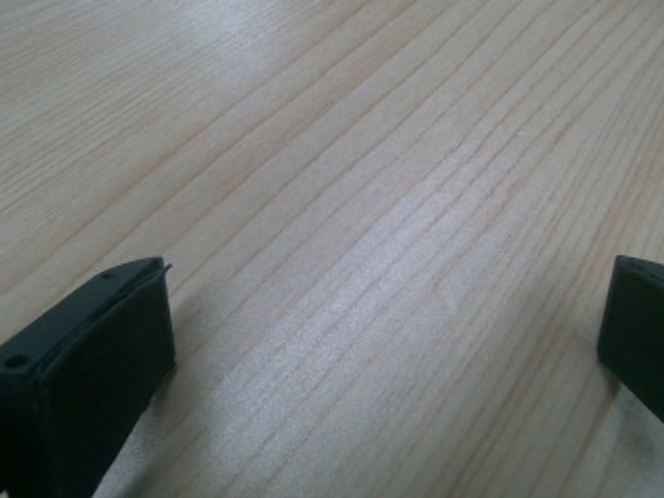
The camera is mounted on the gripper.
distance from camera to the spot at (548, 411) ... 9 cm
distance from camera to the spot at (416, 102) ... 13 cm
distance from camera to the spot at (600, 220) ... 11 cm
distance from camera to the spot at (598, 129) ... 12 cm
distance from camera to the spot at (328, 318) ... 10 cm
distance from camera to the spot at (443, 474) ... 9 cm
